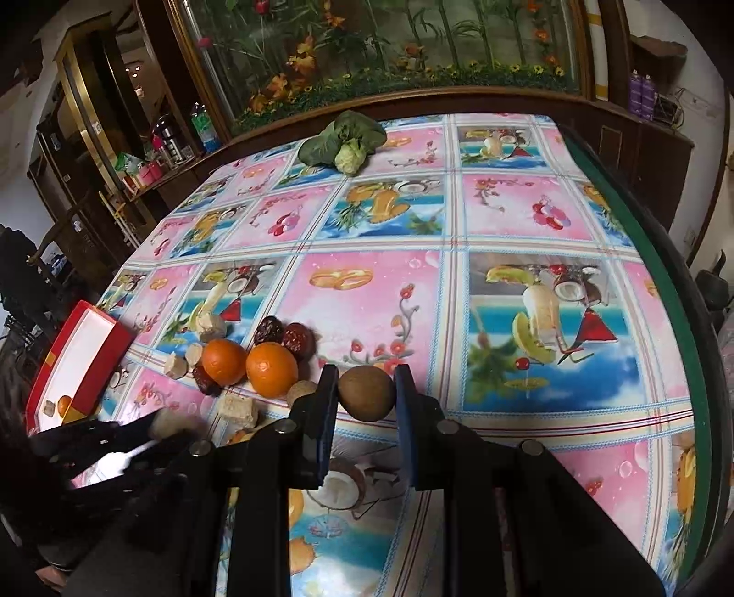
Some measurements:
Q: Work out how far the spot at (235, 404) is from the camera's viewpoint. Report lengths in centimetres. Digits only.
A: 14.8
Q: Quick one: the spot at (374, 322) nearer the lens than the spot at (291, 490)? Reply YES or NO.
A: NO
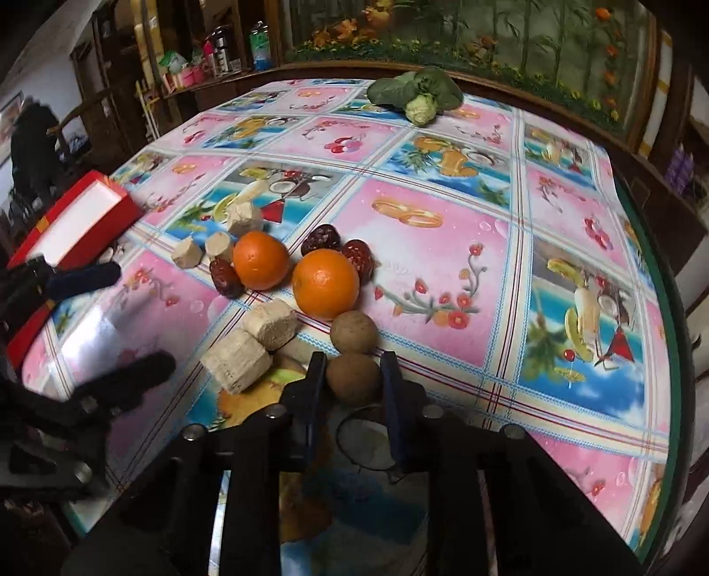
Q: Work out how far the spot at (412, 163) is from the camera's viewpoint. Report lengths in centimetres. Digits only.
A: 23.8
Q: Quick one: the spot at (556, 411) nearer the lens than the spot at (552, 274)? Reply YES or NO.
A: YES
